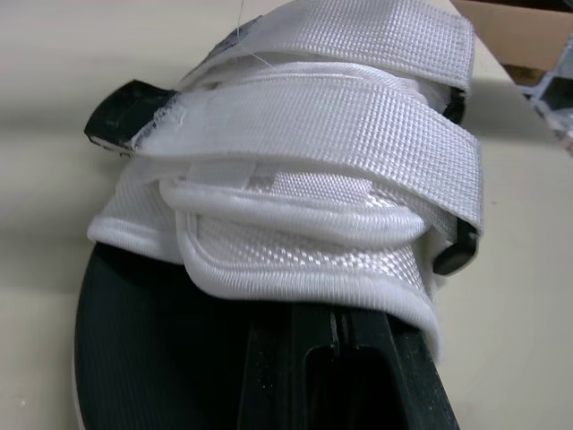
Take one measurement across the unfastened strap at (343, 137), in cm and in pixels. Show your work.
Real size ~ 8.6 cm
Opposite edges: (177, 100), (479, 168)
Size in pixels = sqrt((479 - 177)**2 + (168 - 100)**2) = 310 px
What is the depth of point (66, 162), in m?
0.153
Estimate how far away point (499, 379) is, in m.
0.104
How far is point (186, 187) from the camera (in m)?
0.079
